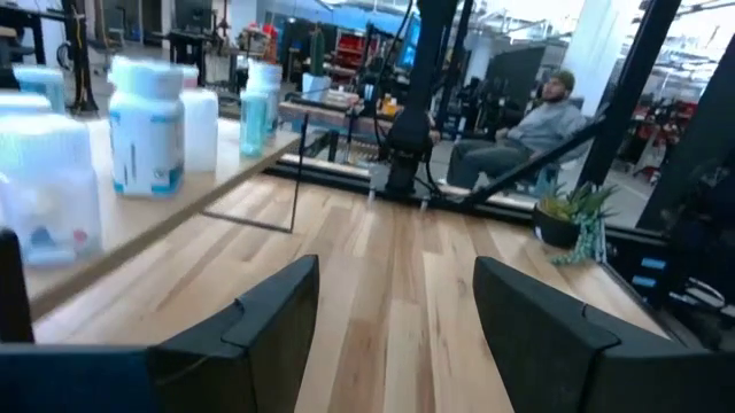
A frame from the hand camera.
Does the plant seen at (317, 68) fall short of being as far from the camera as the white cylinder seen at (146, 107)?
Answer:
no
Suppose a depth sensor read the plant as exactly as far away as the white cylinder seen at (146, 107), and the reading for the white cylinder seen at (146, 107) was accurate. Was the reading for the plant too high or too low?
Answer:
too low
